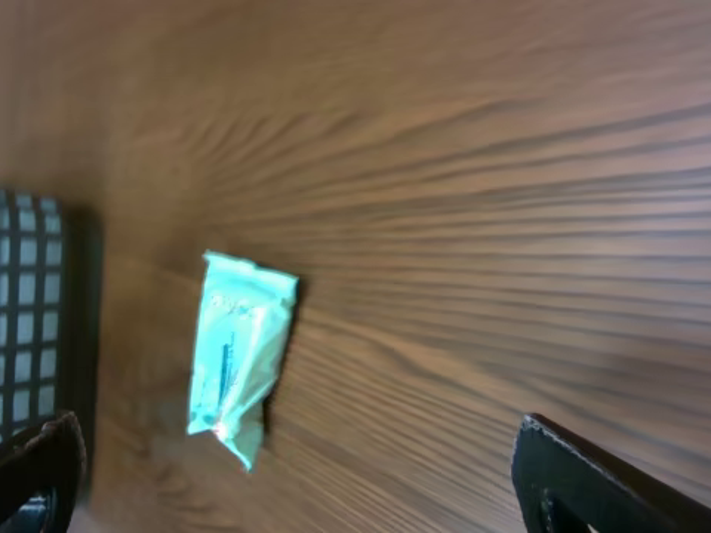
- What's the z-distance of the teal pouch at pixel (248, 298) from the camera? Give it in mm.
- Estimated at 301 mm.
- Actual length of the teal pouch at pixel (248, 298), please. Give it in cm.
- About 11.5 cm.
